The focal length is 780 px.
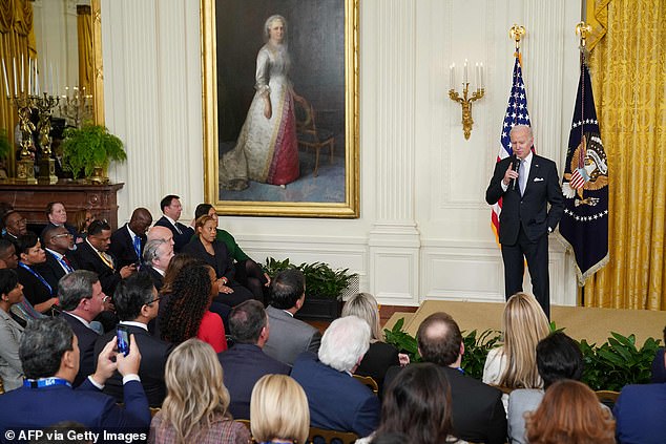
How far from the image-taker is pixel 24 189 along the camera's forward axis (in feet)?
30.1

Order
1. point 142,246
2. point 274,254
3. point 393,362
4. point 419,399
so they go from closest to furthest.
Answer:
point 419,399 < point 393,362 < point 142,246 < point 274,254

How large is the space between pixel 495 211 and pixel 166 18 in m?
4.48

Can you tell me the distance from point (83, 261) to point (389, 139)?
3.60 m

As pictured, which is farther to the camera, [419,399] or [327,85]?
[327,85]

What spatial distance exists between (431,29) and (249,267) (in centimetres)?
323

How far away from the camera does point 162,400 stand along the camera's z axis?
4.05 m

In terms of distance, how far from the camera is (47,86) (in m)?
12.2

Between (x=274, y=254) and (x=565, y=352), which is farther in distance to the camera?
(x=274, y=254)

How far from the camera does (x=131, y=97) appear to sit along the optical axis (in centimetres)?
941

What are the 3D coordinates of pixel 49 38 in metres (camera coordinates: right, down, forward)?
(-4.43, -2.88, 12.19)

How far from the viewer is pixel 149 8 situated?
9250 millimetres

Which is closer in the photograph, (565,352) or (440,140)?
(565,352)

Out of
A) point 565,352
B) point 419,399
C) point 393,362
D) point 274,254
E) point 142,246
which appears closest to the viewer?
point 419,399

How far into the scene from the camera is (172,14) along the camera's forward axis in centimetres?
919

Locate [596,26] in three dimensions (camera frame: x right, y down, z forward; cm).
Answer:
(265, -197, 785)

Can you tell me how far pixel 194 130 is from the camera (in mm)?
9352

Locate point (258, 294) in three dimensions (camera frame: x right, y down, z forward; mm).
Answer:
(-746, 730, 7836)

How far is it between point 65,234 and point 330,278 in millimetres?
3238

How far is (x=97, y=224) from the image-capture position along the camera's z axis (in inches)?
277

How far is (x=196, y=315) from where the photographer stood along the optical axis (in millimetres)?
4367

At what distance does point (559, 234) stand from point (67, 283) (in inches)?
205

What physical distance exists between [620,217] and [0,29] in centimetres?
839
